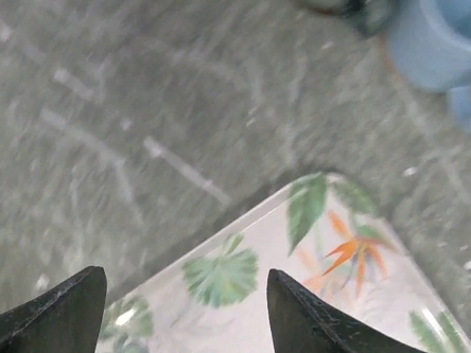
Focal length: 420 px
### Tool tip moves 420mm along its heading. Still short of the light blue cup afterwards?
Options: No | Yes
No

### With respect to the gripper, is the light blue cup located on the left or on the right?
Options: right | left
right

